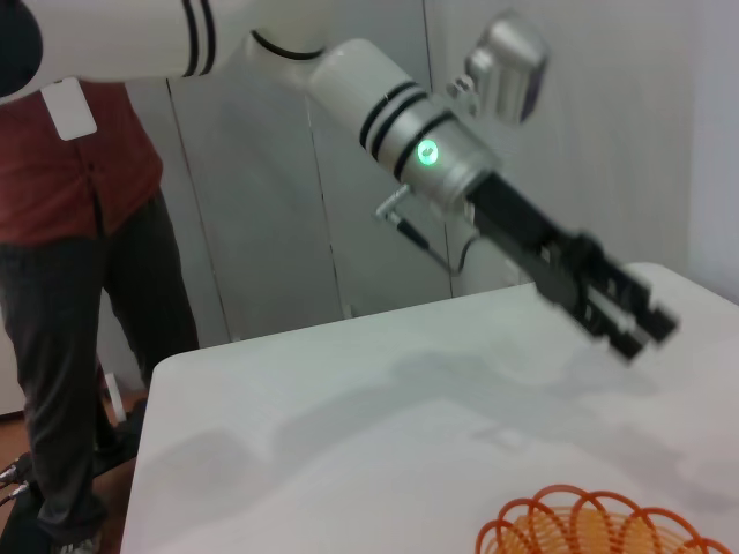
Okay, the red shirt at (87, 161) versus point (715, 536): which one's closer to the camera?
point (715, 536)
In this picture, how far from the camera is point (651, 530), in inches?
15.3 inches
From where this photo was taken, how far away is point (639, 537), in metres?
0.392 metres
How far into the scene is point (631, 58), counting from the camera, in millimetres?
876 millimetres
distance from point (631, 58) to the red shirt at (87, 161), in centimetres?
81.9 centimetres
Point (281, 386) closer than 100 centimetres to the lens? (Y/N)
Y
